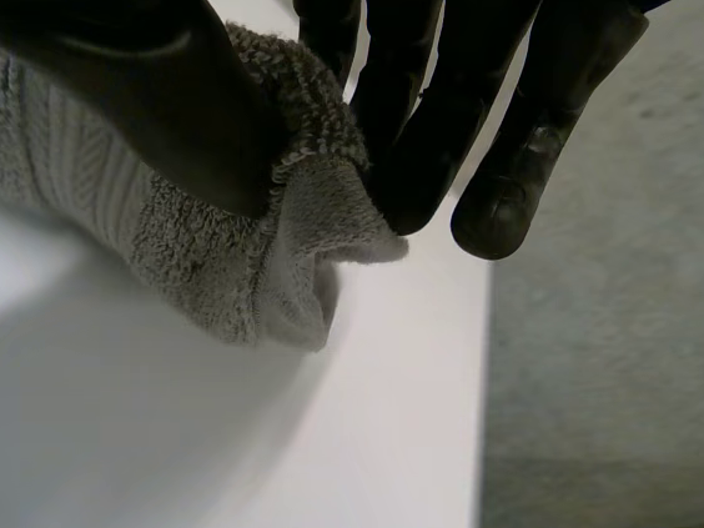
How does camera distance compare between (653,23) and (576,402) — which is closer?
(653,23)

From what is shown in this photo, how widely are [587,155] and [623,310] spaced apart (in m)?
0.209

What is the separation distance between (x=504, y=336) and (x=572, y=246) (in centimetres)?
15.7

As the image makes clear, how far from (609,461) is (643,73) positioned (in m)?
0.545

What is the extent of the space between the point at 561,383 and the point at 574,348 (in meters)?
0.062

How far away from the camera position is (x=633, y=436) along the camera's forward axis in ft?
2.319

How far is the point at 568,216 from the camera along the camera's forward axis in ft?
1.935

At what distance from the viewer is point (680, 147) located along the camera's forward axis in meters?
0.528

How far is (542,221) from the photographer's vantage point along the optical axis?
60.2cm

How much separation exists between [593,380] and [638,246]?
0.670ft

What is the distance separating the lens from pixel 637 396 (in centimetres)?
67.7

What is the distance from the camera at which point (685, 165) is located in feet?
1.755

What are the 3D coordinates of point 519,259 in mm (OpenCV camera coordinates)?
(212, -6, 631)

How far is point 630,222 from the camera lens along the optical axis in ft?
1.889

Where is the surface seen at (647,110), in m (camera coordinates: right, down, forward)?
(0.309, -0.161, 0.521)

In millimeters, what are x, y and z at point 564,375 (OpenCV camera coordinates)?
(295, 154, 691)

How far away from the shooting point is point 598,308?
2.080 ft

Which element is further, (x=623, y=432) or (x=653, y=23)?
(x=623, y=432)

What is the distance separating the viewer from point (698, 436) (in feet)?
2.232

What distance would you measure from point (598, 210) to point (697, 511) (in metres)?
0.504
